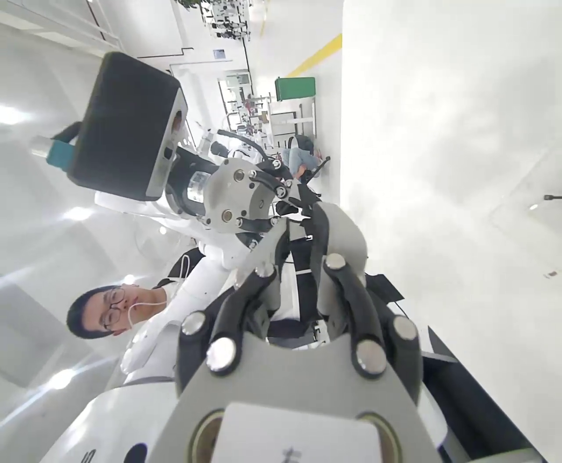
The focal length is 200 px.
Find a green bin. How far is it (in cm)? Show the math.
Pixel: (287, 87)
Edge pixels: (275, 89), (315, 87)
Apparent size = sqrt((315 - 275)**2 + (89 - 87)**2) = 40 px
Real size ~ 51.4 cm
Distance = focal length * real size / apparent size = 200 * 51.4 / 40 = 257.0 cm
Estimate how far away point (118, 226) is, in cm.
594.0
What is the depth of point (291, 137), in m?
3.37
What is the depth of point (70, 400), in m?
3.82
